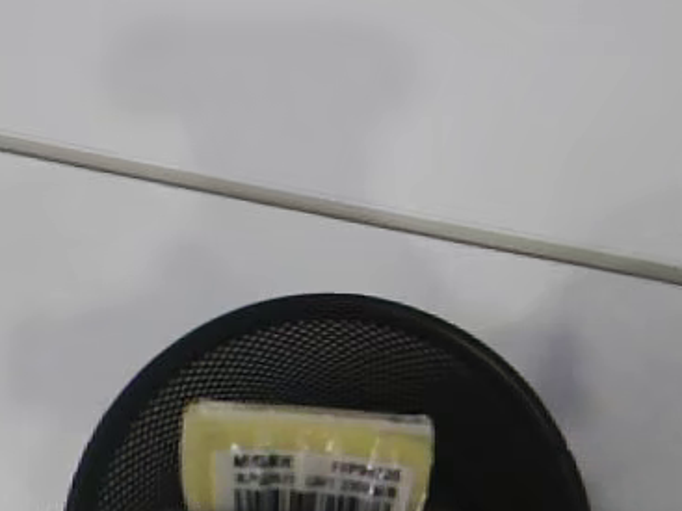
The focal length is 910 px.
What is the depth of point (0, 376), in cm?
27.0
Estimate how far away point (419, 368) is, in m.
0.150
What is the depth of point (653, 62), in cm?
27.4
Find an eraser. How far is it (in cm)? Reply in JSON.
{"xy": [307, 495], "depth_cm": 11.0}
